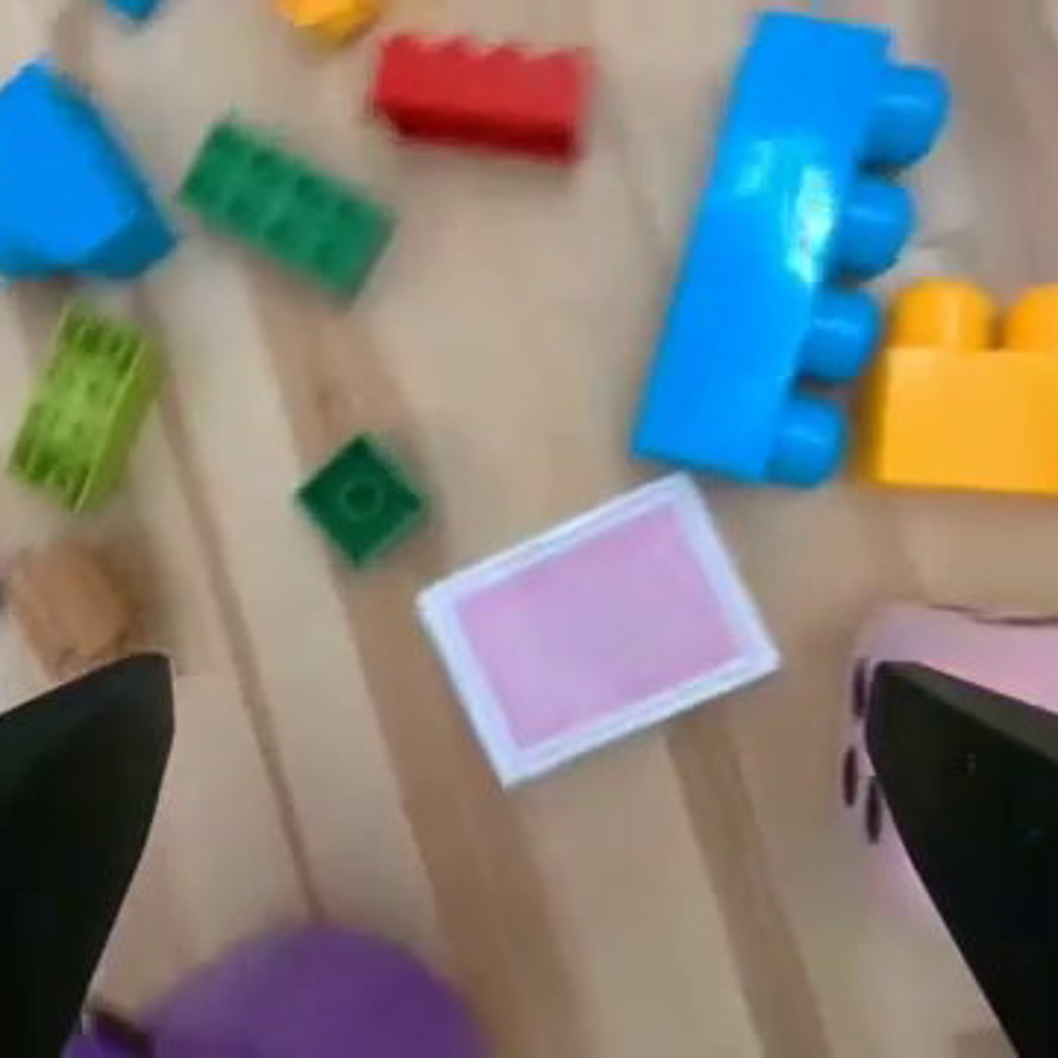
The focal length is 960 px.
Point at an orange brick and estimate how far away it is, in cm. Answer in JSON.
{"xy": [1000, 415], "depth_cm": 25.8}
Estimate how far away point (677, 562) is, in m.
0.29
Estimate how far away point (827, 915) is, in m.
0.30
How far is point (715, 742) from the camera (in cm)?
30.3
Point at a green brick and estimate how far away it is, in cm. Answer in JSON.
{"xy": [254, 189], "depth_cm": 30.5}
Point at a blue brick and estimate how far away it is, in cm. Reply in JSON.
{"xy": [836, 113], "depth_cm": 26.2}
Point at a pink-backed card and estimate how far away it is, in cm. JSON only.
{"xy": [595, 630], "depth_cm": 29.0}
